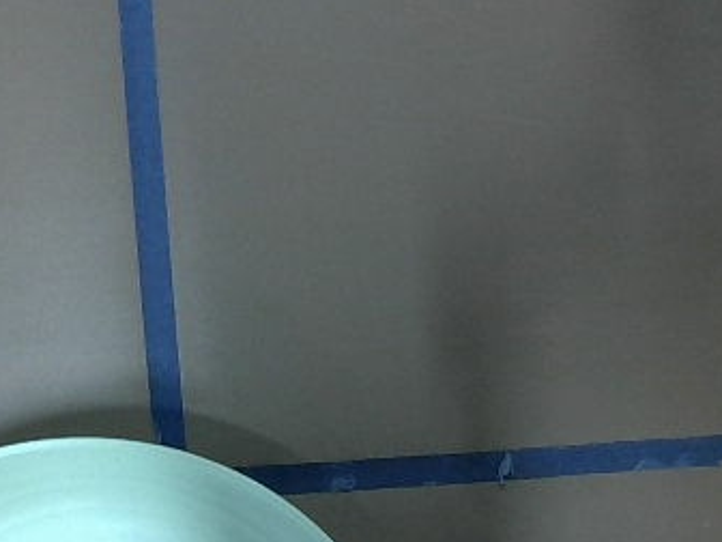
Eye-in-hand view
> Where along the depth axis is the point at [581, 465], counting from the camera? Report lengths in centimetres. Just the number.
31.9
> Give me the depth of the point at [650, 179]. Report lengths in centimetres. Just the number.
31.7
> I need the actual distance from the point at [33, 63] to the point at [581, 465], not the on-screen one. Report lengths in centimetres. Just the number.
21.3
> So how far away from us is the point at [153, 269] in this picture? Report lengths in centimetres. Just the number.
31.5
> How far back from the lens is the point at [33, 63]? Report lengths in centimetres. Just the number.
31.3
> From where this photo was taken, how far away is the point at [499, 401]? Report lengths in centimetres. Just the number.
31.9
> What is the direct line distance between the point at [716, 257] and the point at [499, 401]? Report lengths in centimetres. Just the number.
8.3
